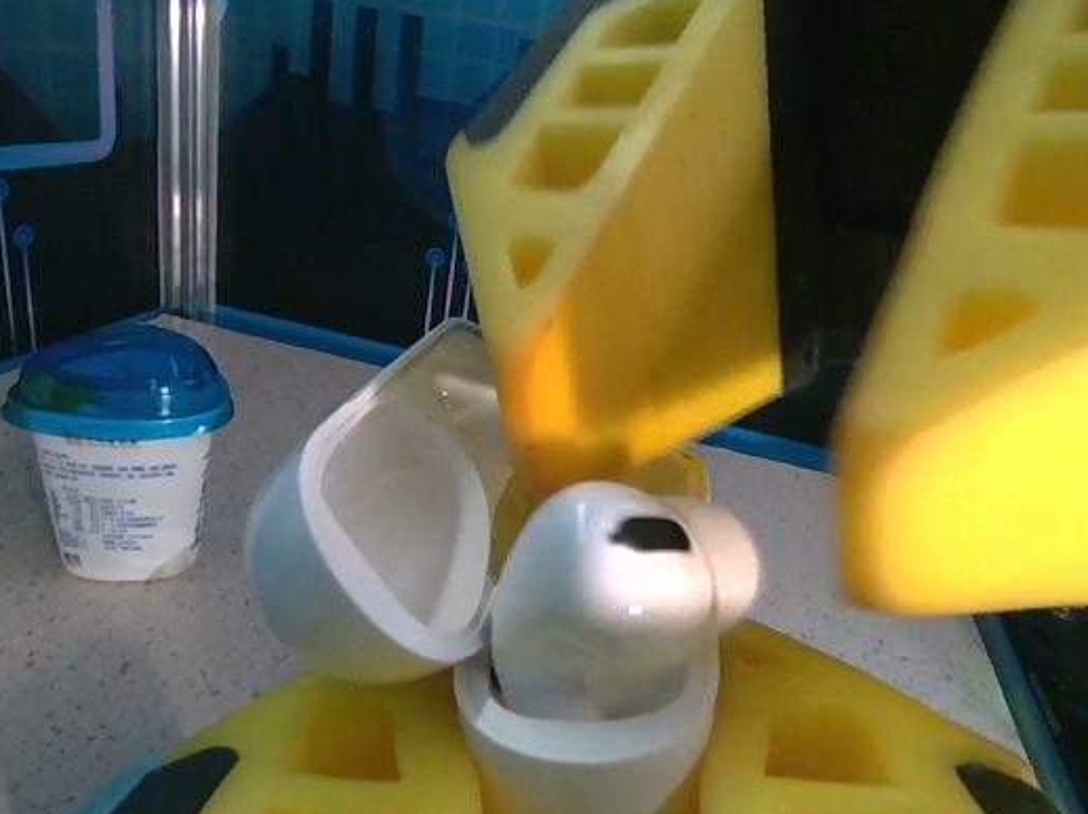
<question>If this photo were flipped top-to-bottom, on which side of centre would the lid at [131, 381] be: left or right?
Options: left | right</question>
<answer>left</answer>
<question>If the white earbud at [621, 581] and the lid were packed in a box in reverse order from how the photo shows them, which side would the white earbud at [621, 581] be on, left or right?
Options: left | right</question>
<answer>left</answer>
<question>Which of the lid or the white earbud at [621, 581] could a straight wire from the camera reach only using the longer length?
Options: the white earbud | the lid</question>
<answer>the lid</answer>
